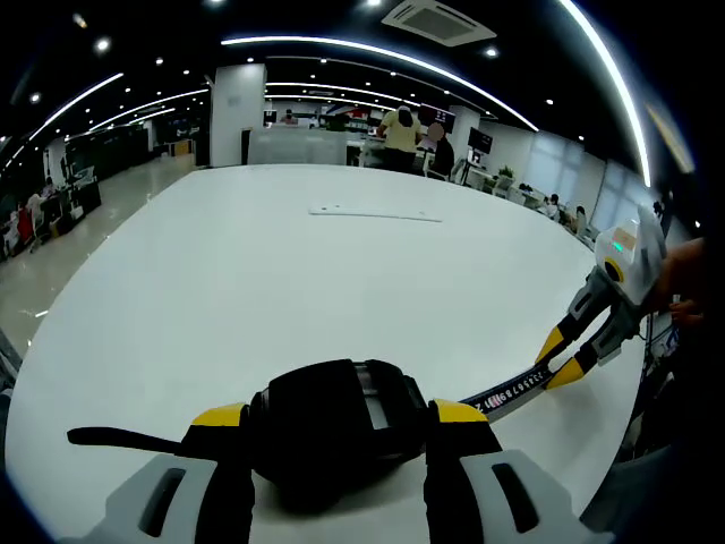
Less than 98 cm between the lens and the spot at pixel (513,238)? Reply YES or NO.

YES

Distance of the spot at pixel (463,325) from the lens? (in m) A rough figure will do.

0.24 m

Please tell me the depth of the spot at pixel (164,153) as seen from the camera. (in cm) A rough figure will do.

346 cm

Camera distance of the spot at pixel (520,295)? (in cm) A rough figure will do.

30 cm

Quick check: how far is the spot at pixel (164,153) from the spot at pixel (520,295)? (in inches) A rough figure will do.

242 in

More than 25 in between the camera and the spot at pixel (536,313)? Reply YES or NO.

NO

